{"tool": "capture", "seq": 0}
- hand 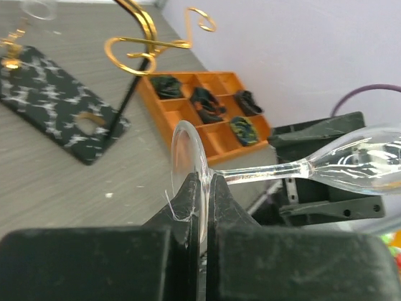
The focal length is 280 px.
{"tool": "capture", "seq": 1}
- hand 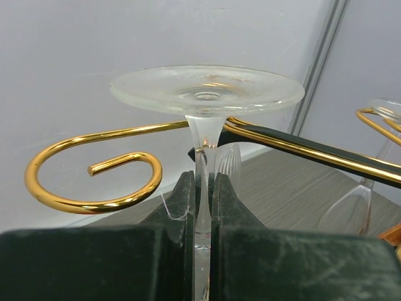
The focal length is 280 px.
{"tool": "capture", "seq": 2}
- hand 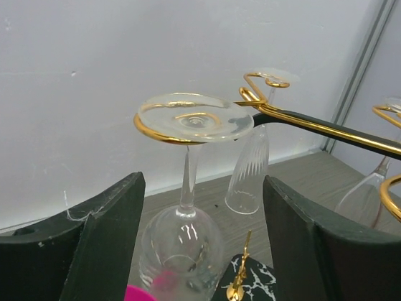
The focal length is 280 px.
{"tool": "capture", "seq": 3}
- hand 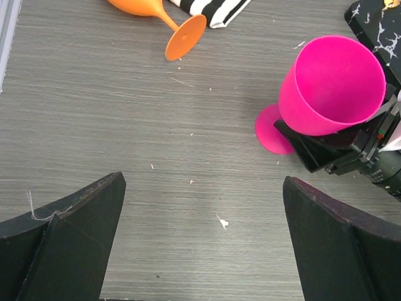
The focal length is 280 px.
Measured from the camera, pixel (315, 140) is 31.6 cm away.
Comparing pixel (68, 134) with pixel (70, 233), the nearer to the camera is pixel (70, 233).
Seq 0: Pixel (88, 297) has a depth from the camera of 3.0 cm.
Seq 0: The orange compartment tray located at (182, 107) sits 71.2 cm from the camera.
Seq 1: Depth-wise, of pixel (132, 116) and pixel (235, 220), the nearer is pixel (235, 220).
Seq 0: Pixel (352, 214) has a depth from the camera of 27.7 cm.
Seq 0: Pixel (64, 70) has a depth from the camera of 58.9 cm.
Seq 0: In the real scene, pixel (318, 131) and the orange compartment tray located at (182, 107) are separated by 46.7 cm, point to point.
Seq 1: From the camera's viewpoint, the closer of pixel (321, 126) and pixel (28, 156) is pixel (28, 156).
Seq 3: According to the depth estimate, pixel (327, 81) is 29.1 cm from the camera.
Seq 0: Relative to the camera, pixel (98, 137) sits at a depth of 54.7 cm.
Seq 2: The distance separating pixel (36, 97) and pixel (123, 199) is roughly 35.0 cm.
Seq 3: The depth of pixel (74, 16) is 42.3 cm.
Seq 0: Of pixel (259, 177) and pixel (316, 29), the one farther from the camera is pixel (316, 29).
